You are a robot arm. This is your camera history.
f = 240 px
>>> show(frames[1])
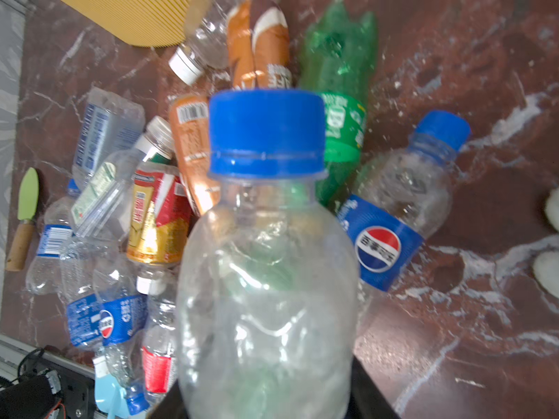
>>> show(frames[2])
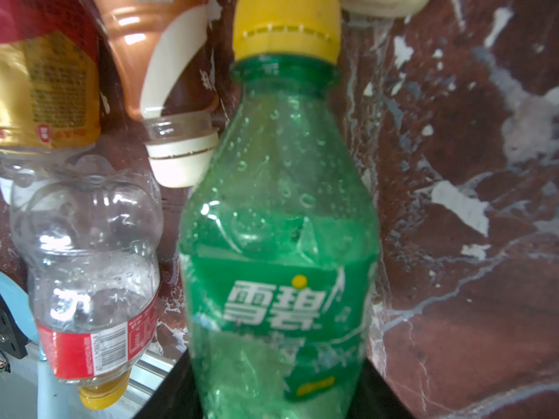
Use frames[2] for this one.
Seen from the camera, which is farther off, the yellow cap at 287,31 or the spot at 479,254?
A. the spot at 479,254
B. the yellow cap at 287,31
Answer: A
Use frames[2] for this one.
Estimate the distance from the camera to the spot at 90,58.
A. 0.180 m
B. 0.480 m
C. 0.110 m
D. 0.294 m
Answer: C
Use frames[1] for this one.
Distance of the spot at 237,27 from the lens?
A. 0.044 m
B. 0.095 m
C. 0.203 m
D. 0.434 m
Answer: C
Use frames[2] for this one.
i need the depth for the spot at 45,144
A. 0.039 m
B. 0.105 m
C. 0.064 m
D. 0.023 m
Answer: B
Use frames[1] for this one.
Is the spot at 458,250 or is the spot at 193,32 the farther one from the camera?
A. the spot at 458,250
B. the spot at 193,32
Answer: B
